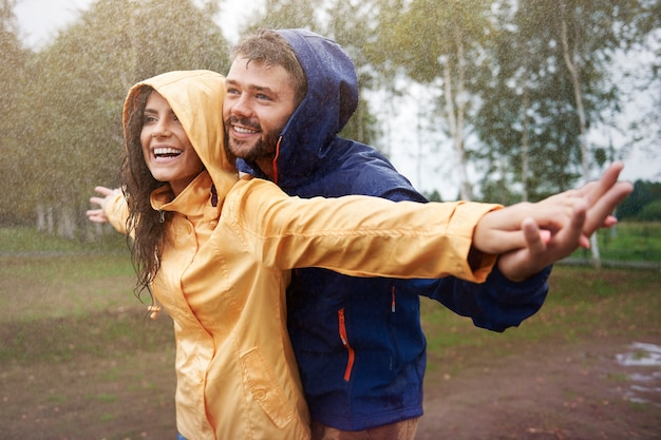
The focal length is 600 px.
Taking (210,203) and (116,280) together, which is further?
(116,280)

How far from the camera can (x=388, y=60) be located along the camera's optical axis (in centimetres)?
373

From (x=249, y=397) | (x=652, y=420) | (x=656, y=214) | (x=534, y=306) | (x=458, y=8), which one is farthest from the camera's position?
(x=656, y=214)

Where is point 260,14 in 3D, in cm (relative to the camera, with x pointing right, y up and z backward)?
(-43, 127, -370)

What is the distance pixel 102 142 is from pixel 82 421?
1.84 metres

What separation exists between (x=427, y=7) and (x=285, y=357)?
2499 mm

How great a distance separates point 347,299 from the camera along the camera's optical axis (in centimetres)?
172

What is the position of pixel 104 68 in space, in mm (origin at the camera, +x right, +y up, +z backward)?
(-1440, 967, -3830)

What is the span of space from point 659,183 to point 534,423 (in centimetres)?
200

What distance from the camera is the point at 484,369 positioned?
5.10 meters

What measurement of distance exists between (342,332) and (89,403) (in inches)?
122

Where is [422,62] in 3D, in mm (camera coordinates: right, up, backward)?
(586, 998, -3818)

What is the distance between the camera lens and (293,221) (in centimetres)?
135

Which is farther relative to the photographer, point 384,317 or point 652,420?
point 652,420

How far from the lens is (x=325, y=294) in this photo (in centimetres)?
174

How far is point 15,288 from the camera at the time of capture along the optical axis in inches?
168

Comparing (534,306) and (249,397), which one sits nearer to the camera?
(534,306)

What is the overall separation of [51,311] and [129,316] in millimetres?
550

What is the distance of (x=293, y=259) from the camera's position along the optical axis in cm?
137

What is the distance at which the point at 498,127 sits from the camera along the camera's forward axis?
4.25 m

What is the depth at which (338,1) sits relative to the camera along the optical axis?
12.0ft

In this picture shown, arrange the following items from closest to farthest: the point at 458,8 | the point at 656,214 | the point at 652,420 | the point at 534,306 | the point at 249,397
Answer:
the point at 534,306 → the point at 249,397 → the point at 458,8 → the point at 652,420 → the point at 656,214

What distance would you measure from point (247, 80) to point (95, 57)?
2.52 m
